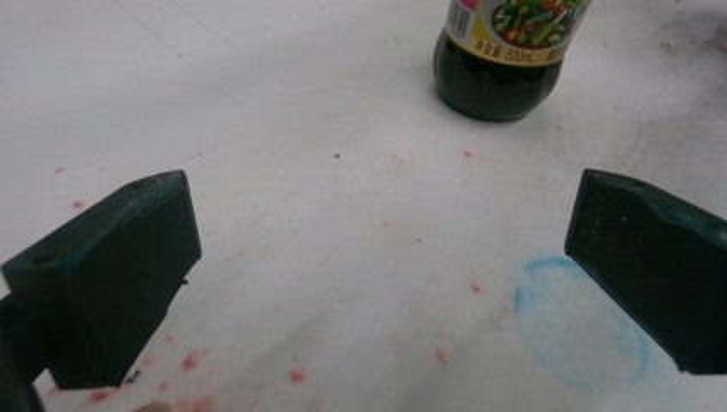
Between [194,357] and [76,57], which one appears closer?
[194,357]

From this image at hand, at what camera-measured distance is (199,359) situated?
0.131 meters

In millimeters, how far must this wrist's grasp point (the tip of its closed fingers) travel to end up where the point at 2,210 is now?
148

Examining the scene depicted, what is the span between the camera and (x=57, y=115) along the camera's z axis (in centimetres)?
19.1

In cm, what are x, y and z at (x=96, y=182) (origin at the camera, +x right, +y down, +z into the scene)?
(-12.1, -1.1, 16.7)

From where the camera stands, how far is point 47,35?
0.245m

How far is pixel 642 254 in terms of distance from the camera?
0.232 ft

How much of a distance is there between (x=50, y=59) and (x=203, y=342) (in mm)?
212

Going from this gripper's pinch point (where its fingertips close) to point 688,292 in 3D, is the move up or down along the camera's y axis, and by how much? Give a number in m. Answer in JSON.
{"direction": "down", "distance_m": 0.020}

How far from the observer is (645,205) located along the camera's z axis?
0.071m

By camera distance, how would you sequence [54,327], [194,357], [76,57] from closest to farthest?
[54,327] < [194,357] < [76,57]

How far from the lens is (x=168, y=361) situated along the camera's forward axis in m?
0.125

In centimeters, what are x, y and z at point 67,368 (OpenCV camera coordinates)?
(-4.6, 2.5, 5.7)

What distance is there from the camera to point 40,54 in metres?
0.224

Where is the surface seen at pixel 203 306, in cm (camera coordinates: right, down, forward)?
(-6.3, 3.9, 14.6)

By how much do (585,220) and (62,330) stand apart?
100 millimetres

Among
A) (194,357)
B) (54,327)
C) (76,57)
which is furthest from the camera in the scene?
(76,57)

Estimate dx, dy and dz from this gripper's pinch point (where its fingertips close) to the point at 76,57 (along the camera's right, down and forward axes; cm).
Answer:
(-18.9, -9.1, 12.8)

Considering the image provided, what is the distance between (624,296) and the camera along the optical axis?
74 mm

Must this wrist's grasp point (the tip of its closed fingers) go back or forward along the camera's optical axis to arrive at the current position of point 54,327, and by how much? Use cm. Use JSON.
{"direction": "back", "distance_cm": 5.3}

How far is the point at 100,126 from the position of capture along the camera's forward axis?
19.6 cm

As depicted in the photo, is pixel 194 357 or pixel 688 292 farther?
pixel 194 357

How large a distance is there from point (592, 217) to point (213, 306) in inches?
5.22

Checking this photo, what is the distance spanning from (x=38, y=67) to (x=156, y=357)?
7.75 inches

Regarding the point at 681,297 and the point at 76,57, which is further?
the point at 76,57
